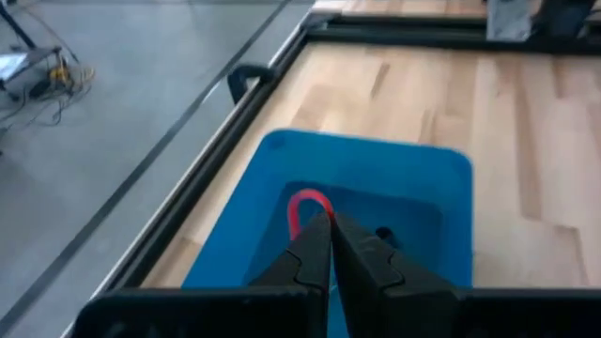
Input: Tell me the depth offset from the teal bin near (412, 169) to the spot at pixel (380, 99).
Output: 5.1 in
Input: What's the z-distance of the spot at pixel (59, 310) from the camera?
Output: 48.3 in
Input: The spot at pixel (485, 191) or the spot at pixel (36, 294), farther from camera?
Output: the spot at pixel (36, 294)
Input: In this picture, how far from the camera is the spot at pixel (347, 34)?
Output: 19.9 in
Input: Estimate how far from the lens the spot at pixel (338, 62) is.
Output: 19.0 in
Input: How much is the distance from the spot at pixel (116, 204) to the teal bin near (412, 169)?
Output: 65.2 in
Input: I need the actual distance from the spot at pixel (380, 99) to the spot at pixel (485, 191), not the on-screen one.
Output: 7.0 in
Input: Between the spot at pixel (338, 62) and the spot at pixel (59, 310), how far is it?
Output: 58.4 in
